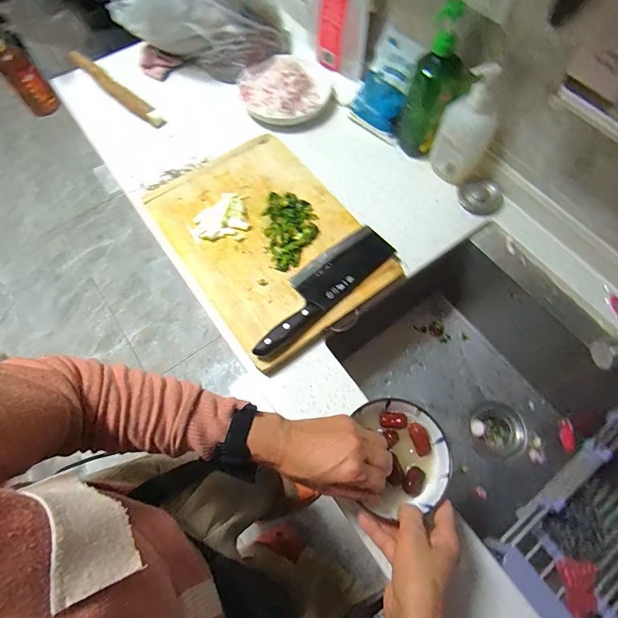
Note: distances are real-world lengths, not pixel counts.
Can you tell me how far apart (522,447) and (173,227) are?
0.79 metres

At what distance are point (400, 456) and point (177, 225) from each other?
0.53 metres

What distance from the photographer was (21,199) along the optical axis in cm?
165.5

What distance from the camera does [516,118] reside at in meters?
0.61

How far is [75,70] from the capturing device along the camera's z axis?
843 mm

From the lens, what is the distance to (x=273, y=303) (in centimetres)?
60.0

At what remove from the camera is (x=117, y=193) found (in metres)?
1.66

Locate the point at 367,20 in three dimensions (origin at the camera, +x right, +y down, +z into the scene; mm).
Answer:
(114, -563, 709)

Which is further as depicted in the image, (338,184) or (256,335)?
(338,184)

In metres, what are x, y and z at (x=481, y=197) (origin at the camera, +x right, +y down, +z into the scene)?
(0.329, -0.211, 0.688)

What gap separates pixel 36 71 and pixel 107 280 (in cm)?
113.0

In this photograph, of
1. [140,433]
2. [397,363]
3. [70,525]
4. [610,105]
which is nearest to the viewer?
[70,525]

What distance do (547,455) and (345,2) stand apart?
0.97 metres

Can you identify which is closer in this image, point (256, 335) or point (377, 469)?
point (377, 469)

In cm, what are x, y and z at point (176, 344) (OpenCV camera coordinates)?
(-49.7, 13.5, 139.7)

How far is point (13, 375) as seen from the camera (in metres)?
0.29

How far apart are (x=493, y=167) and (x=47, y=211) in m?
1.74

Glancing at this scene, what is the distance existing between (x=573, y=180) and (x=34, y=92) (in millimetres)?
2266

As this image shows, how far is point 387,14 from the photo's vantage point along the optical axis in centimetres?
68.1

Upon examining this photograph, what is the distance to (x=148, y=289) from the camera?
1487 mm

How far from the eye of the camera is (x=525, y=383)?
30.04 inches

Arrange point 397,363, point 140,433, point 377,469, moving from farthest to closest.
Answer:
1. point 397,363
2. point 377,469
3. point 140,433
